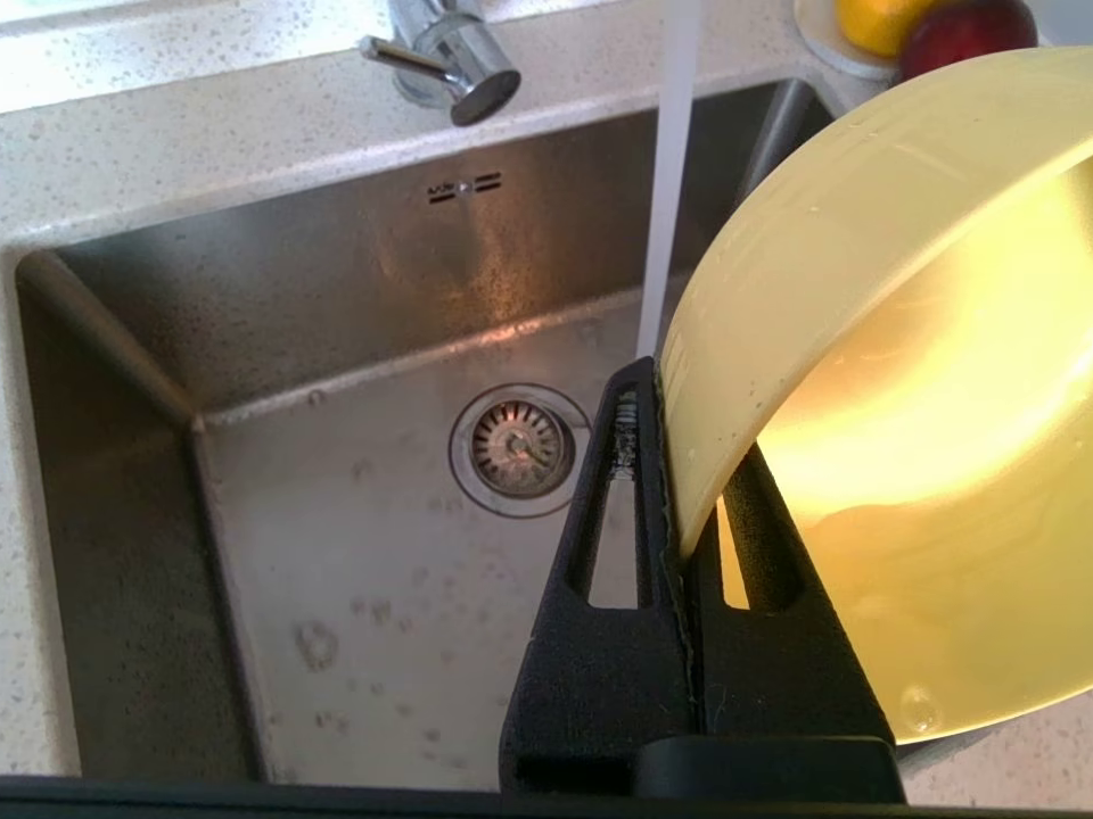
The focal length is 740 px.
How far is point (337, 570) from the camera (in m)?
0.552
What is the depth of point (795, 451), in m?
0.175
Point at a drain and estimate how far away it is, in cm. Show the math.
Pixel: (518, 436)
Endpoints: (496, 512), (534, 384)
Span in the image = √((534 − 496)² + (512 − 384)²) = 134 px
Real span ≈ 10.9 cm
Depth = focal length × real span ÷ span in the image = 740 × 10.9 ÷ 134 = 60.2 cm
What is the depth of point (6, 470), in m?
0.347
